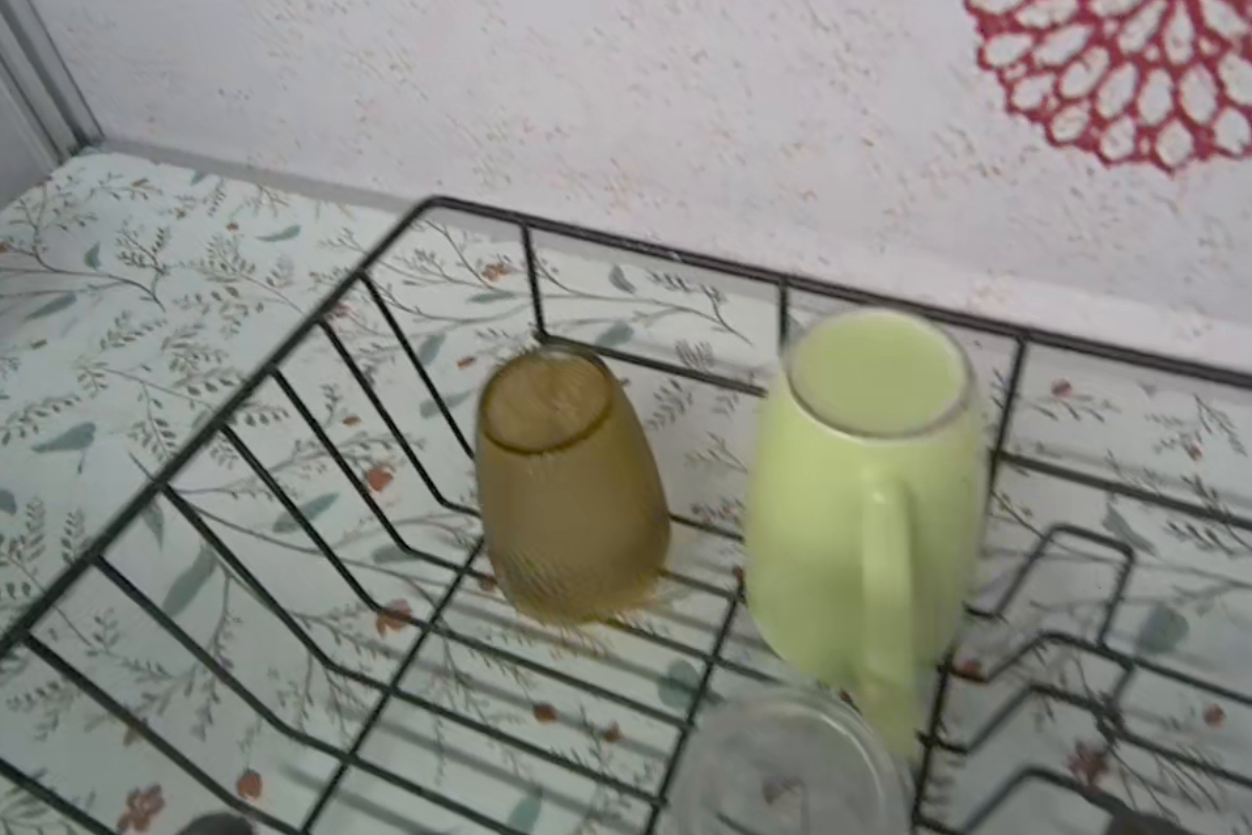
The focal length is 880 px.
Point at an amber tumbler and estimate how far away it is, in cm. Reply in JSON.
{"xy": [568, 477], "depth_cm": 30.0}
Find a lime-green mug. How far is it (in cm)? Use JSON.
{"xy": [865, 488], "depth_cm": 25.1}
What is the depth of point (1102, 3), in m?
0.376
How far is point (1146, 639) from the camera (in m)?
0.341
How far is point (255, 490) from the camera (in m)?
0.428
